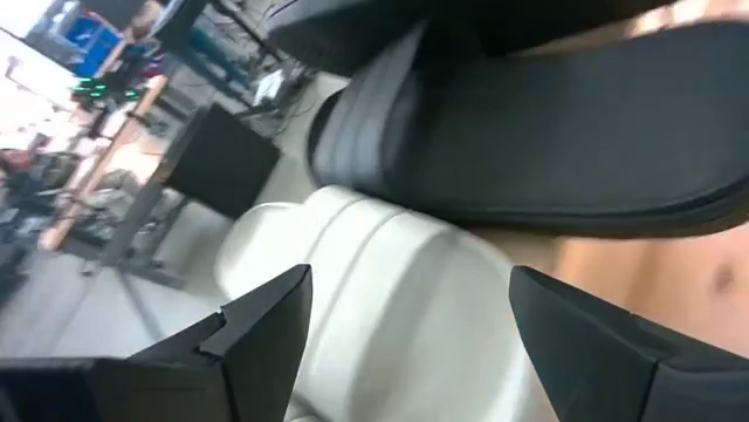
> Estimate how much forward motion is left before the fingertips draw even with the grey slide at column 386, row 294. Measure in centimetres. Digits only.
2.9
